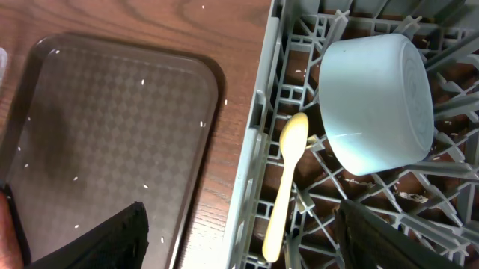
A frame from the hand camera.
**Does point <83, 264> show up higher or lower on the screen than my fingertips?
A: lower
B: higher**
A

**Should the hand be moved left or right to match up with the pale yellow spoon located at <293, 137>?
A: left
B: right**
B

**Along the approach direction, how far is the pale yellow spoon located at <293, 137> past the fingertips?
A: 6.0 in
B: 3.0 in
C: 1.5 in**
A

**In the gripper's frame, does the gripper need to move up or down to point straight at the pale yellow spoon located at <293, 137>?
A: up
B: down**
B

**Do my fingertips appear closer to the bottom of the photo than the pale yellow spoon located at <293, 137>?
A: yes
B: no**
A

